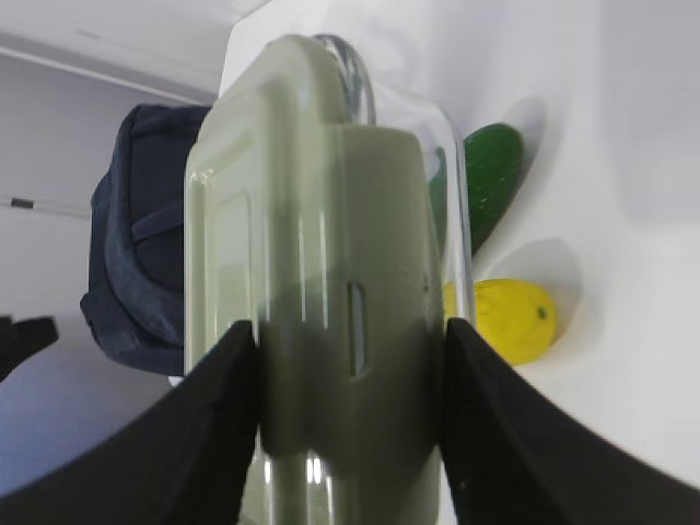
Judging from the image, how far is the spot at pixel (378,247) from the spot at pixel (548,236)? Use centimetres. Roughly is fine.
23 centimetres.
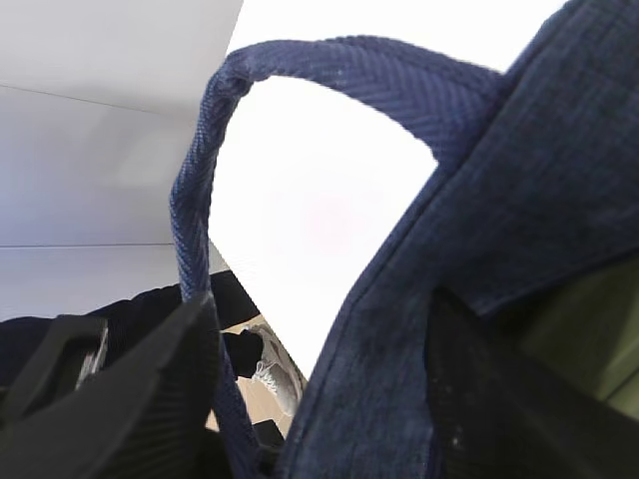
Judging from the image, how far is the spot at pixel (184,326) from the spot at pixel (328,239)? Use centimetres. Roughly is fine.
35 centimetres.
